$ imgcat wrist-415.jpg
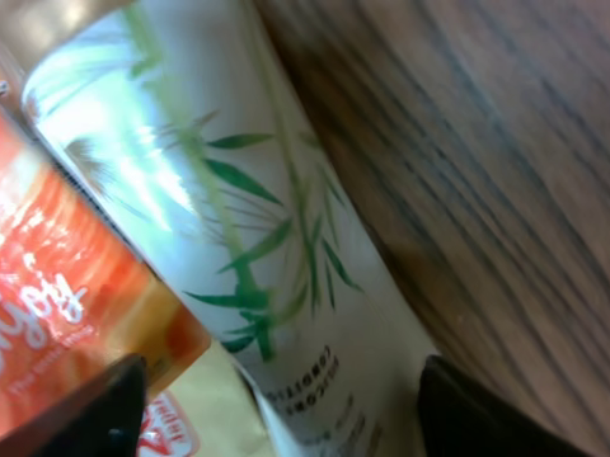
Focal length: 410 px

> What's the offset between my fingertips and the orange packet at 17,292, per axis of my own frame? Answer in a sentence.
To land the fingertips on the orange packet at 17,292, translate the gripper 58 mm to the left, 21 mm up and 4 mm forward.
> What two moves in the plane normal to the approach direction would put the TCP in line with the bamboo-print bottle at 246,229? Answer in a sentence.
Lining the jaws up with the bamboo-print bottle at 246,229 requires a translation of 5 mm to the left and 42 mm up.
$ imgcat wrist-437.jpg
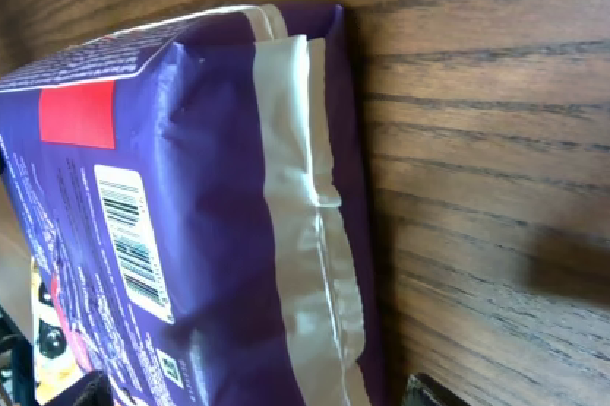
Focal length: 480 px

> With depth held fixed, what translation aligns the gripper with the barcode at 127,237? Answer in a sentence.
In the wrist camera view, aligning the jaws with the barcode at 127,237 takes a move of 27 mm to the left and 26 mm up.
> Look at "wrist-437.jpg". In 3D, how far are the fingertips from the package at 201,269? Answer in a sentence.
Distance from the claw tips to the package at 201,269 is estimated at 28 mm.
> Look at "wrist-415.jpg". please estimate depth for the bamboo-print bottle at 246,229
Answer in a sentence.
Measured from the camera, the bamboo-print bottle at 246,229 is 69 mm away.
